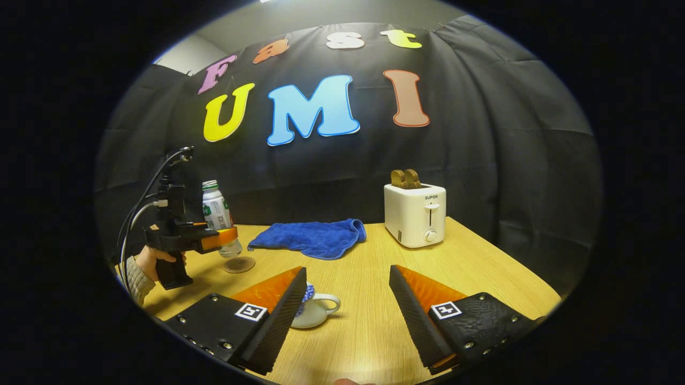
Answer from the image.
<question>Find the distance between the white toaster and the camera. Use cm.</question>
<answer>37.9 centimeters.</answer>
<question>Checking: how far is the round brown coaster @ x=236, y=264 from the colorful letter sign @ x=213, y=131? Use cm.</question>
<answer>75.1 centimeters.</answer>
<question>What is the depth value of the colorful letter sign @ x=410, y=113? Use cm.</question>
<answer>57.9 centimeters.</answer>
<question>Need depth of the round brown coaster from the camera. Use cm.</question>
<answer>34.7 centimeters.</answer>
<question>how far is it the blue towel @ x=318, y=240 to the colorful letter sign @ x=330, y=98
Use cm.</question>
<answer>61.1 centimeters.</answer>
